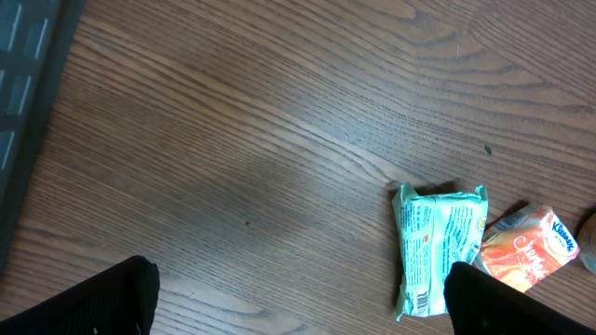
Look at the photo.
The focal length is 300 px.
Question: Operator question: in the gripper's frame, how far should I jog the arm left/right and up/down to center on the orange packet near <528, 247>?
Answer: 0.191 meters right and 0.096 meters down

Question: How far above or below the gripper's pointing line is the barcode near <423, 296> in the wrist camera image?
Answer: 0.134 meters down

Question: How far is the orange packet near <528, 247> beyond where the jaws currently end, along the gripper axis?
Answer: 0.124 meters

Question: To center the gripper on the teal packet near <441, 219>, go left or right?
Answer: right

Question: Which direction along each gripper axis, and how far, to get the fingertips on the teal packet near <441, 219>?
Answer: 0.113 meters right, 0.068 meters down and 0.126 meters forward

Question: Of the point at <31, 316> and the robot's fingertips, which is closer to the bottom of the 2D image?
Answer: the point at <31, 316>

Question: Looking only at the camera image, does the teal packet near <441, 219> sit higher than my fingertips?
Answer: yes

